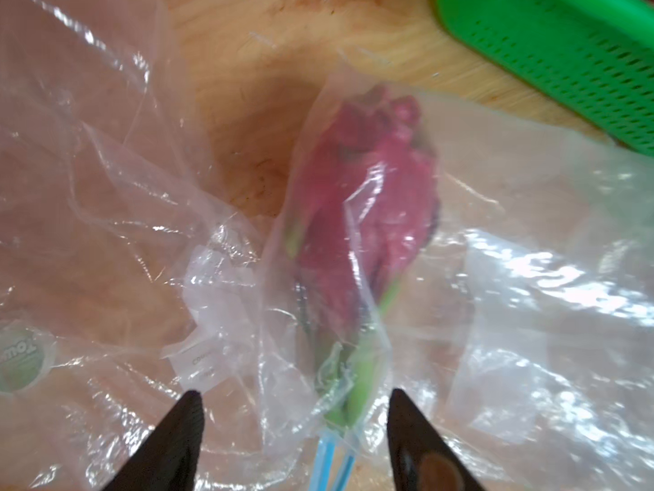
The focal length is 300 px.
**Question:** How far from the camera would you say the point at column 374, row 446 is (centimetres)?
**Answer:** 22.6

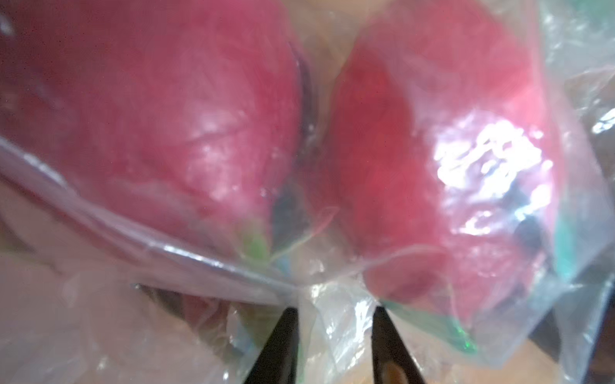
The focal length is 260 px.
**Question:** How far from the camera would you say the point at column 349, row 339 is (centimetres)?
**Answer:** 15.1

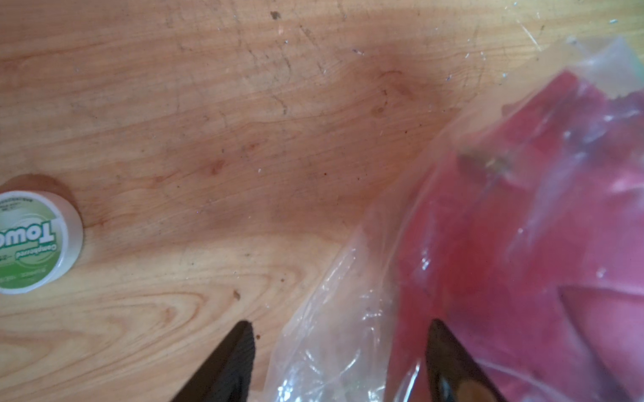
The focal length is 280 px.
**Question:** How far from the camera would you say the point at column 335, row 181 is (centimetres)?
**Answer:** 16.2

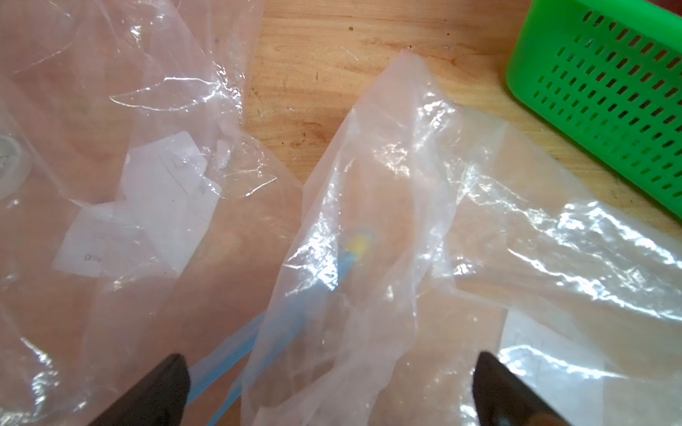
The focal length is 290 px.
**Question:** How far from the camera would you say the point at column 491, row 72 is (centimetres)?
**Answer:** 27.8

